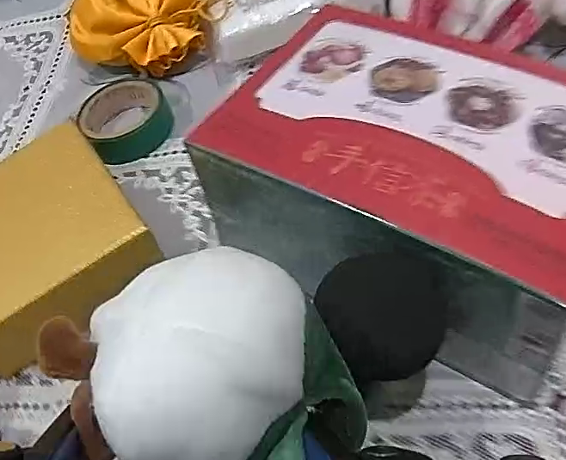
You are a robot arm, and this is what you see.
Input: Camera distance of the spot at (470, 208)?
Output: 7.1 in.
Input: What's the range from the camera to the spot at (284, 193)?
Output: 8.0 in.
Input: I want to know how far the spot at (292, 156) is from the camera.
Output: 8.1 in.
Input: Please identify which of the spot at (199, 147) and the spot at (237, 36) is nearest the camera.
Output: The spot at (199, 147).
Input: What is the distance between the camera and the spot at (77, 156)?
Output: 10.5 in.
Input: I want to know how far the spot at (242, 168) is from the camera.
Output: 8.2 in.
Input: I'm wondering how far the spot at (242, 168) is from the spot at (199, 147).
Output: 0.7 in.
